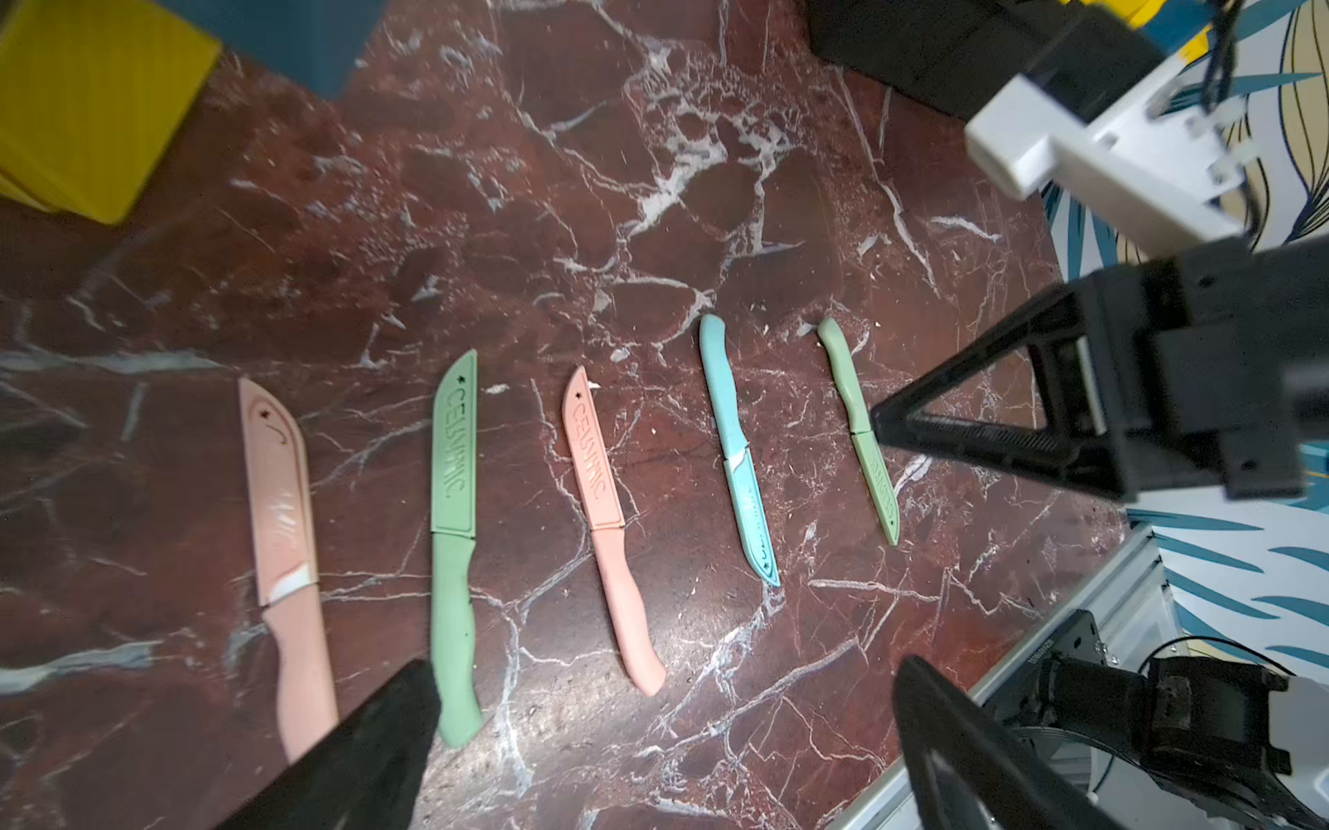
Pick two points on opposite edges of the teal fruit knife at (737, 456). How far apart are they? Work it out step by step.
Physical span ≈ 16.5 cm
Edges: (706, 315), (764, 579)
Apparent span = √((764 − 706)² + (579 − 315)²) = 270 px
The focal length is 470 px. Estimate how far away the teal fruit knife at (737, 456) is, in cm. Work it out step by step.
Depth = focal length × physical span ÷ apparent span = 470 × 16.5 ÷ 270 = 28.7 cm
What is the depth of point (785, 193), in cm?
36.5
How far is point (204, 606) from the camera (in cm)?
18.1
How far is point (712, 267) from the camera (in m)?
0.321
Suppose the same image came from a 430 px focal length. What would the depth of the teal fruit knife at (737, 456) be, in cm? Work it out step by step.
Depth = focal length × physical span ÷ apparent span = 430 × 16.5 ÷ 270 = 26.3 cm
